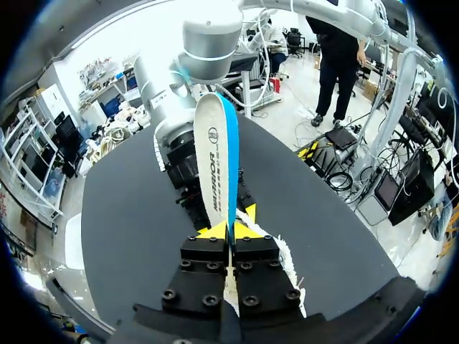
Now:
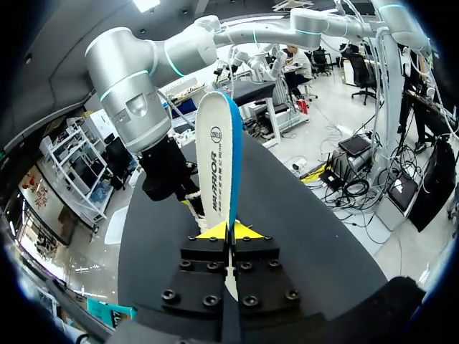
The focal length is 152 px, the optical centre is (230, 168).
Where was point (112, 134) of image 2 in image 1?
[62, 112]
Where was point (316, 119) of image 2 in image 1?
[288, 100]
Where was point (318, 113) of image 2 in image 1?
[290, 94]
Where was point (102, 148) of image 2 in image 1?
[53, 131]
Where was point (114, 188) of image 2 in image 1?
[66, 176]
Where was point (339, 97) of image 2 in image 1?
[310, 81]
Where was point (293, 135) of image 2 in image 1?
[264, 114]
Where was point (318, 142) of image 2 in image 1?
[292, 125]
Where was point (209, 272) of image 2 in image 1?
on the gripper
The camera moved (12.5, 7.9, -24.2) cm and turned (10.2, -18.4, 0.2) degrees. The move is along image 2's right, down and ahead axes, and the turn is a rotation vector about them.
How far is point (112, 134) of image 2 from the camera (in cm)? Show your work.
Same point in image 1: (62, 112)
Lens distortion: too large to triangulate
Depth ≈ 254.1 cm
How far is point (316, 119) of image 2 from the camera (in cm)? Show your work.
Same point in image 1: (288, 100)
Lens distortion: too large to triangulate
Depth ≈ 193.7 cm
